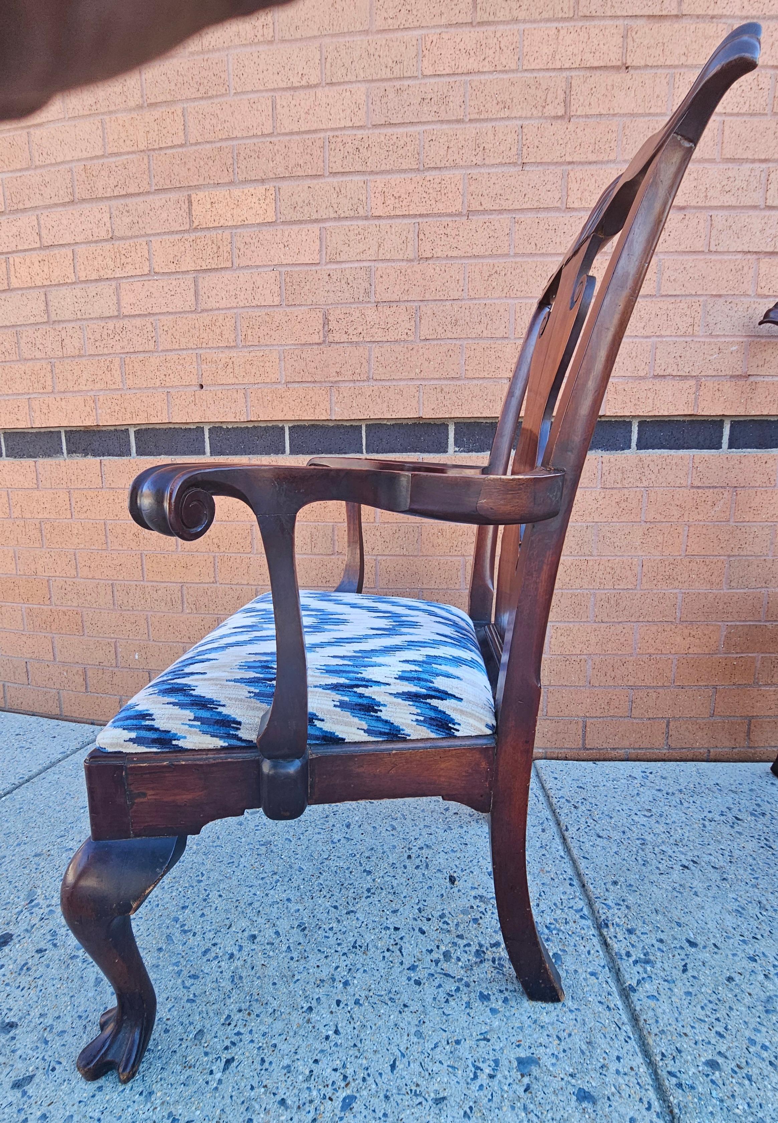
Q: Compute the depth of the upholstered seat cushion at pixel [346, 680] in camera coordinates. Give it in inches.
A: 25.6 inches
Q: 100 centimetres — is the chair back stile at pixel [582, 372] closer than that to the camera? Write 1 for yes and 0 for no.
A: 1
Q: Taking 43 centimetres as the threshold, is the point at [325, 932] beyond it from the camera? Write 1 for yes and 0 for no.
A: 1
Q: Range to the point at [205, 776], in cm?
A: 61.9 centimetres
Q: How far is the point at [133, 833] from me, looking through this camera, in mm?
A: 623 millimetres
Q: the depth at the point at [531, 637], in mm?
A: 642 millimetres
